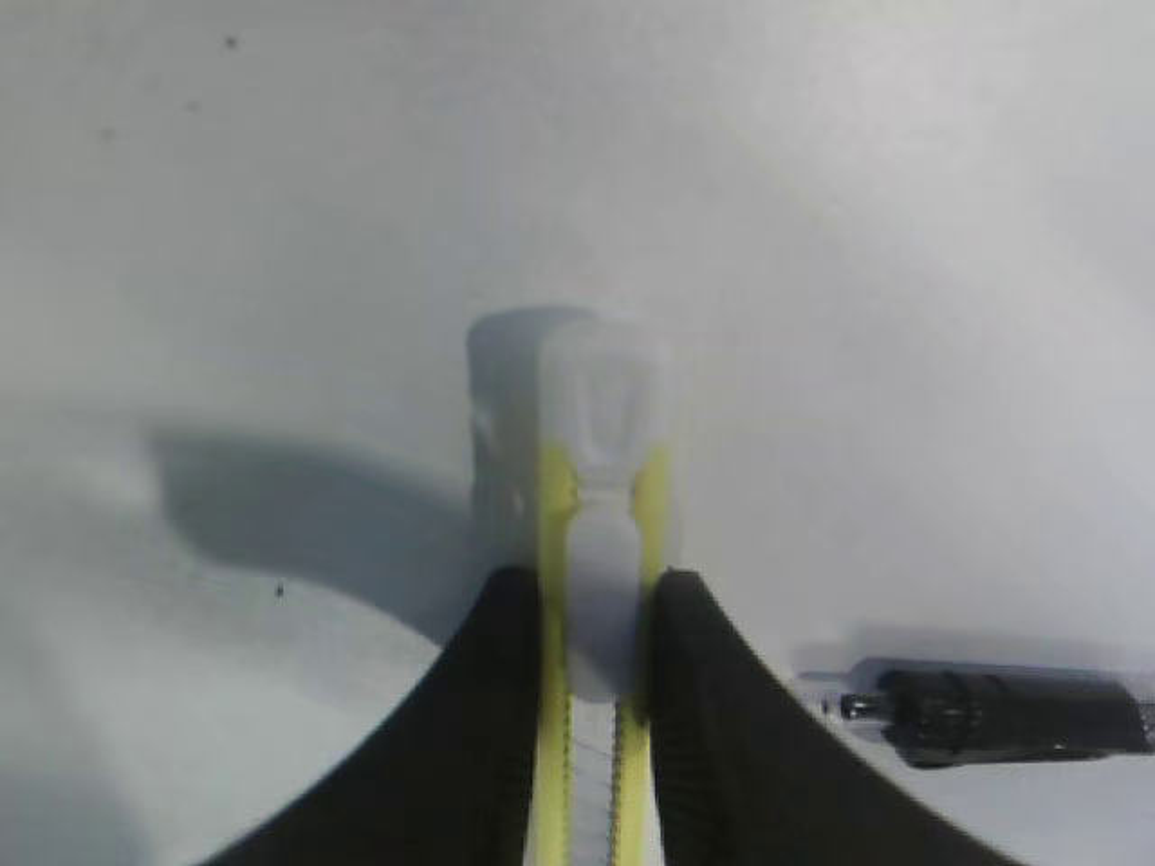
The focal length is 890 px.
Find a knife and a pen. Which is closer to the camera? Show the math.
Knife: at (587, 469), depth ≈ 11.1 cm
Pen: at (1011, 713), depth ≈ 13.7 cm
Comparison: 11.1 < 13.7
Answer: knife
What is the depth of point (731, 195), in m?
0.106
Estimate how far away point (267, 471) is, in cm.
10.5
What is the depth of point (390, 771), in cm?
7.4
